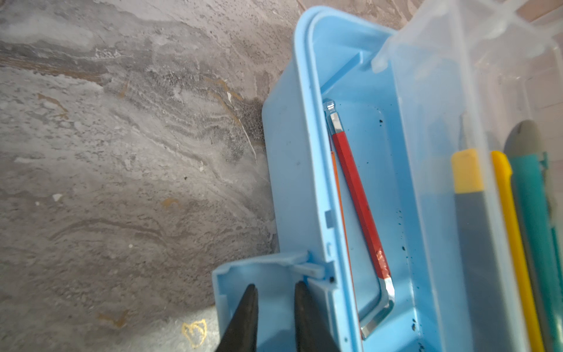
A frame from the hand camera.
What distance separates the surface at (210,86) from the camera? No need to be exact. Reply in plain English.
The surface at (210,86) is at a depth of 14 cm.
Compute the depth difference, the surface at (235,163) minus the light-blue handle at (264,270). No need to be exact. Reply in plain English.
How much farther the surface at (235,163) is than the light-blue handle at (264,270) from the camera: 4 cm.
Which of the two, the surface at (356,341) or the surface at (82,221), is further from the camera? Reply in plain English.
Checking the surface at (356,341) against the surface at (82,221), the farther from the camera turns out to be the surface at (82,221).
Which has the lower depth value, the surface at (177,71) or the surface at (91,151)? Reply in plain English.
Between the surface at (177,71) and the surface at (91,151), the one that comes first in depth is the surface at (91,151).
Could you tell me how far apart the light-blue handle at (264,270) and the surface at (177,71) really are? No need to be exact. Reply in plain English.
Measured point to point, the light-blue handle at (264,270) and the surface at (177,71) are 13 cm apart.
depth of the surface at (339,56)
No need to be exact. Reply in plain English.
The surface at (339,56) has a depth from the camera of 12 cm.
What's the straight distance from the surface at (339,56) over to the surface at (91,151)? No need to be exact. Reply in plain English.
The surface at (91,151) lies at a distance from the surface at (339,56) of about 15 cm.
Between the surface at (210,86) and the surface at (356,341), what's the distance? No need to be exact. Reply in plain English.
The 3D distance between the surface at (210,86) and the surface at (356,341) comes to 16 cm.
